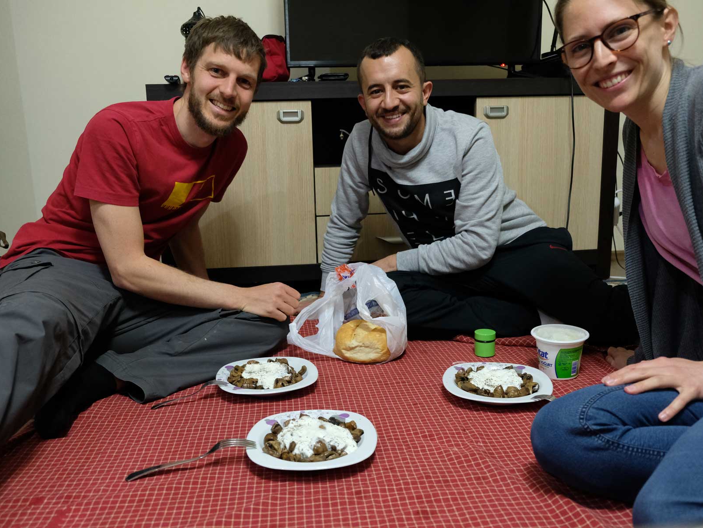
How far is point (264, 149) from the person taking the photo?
2285 mm

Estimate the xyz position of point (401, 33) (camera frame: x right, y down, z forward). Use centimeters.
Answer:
(20, -94, 240)

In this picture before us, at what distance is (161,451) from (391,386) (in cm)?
55

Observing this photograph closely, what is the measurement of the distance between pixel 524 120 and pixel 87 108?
1832 mm

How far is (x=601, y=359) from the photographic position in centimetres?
158

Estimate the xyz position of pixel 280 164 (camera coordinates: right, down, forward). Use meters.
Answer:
(-0.28, -0.39, 2.31)

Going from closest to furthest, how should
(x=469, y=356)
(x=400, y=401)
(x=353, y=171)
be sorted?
(x=400, y=401) → (x=469, y=356) → (x=353, y=171)

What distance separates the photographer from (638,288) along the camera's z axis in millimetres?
1202

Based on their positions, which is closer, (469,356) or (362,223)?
(469,356)

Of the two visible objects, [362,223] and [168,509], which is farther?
[362,223]

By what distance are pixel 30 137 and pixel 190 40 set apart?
1.28 m

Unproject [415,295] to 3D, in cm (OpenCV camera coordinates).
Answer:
(19, 9, 175)

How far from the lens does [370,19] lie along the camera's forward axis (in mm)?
2368

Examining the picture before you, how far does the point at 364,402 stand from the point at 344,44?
1583 mm

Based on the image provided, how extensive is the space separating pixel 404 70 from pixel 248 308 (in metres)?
0.84

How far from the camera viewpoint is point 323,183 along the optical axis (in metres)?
2.35

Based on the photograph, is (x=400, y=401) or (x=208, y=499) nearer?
(x=208, y=499)

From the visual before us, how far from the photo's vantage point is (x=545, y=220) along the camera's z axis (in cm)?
248

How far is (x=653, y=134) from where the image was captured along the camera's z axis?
106 cm

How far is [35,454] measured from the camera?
111 cm

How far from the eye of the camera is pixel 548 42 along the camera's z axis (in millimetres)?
2770

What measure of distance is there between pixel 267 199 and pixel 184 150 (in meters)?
0.79

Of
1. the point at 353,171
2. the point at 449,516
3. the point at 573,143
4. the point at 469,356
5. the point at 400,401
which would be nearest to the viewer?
the point at 449,516
